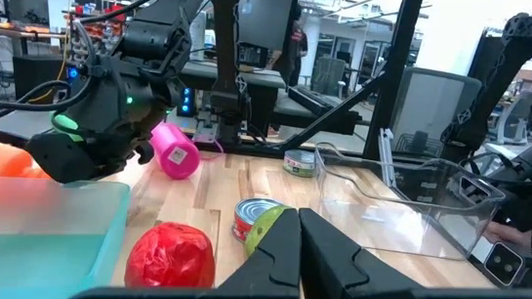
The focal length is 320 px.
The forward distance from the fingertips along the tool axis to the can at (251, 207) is 11.9 inches.
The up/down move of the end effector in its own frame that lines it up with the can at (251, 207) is 6.0 inches down.
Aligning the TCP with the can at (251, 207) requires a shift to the left.
